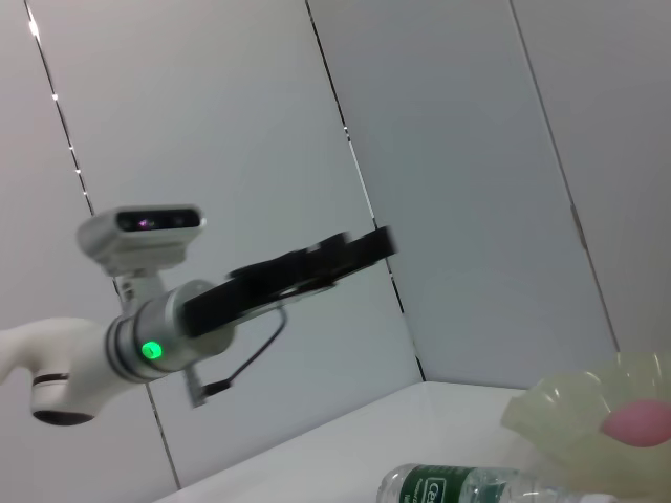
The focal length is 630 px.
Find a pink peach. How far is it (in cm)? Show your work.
Location: (640, 420)
Edge pixels: (636, 402), (636, 445)
Apparent size = 445 - 402 = 43 px
Physical size ~ 3.4 cm
Depth = focal length * physical size / apparent size = 630 * 3.4 / 43 = 49.8 cm
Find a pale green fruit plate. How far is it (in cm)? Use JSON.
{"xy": [571, 420], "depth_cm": 59.0}
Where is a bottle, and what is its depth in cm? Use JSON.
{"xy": [451, 487], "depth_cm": 44.8}
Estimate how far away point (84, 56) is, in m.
0.866
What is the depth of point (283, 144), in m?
0.969
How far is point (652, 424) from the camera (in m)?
0.482
